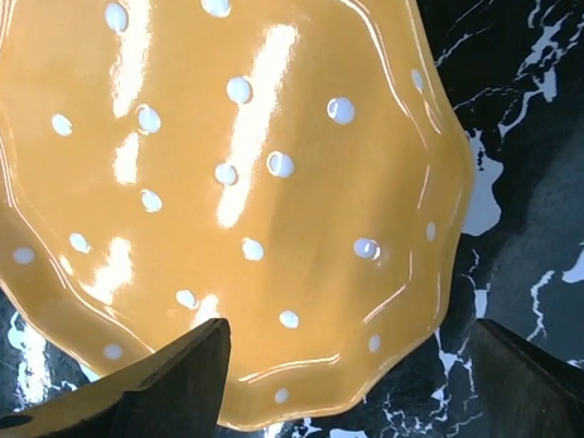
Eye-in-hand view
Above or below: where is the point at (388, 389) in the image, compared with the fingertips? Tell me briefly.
In the image, the point at (388, 389) is below the fingertips.
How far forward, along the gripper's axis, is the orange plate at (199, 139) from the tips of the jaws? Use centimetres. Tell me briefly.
Roughly 6 cm ahead of the tips.
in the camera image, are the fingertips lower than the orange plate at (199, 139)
Yes.
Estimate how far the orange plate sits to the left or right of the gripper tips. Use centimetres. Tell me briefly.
From here, 5 cm to the left.
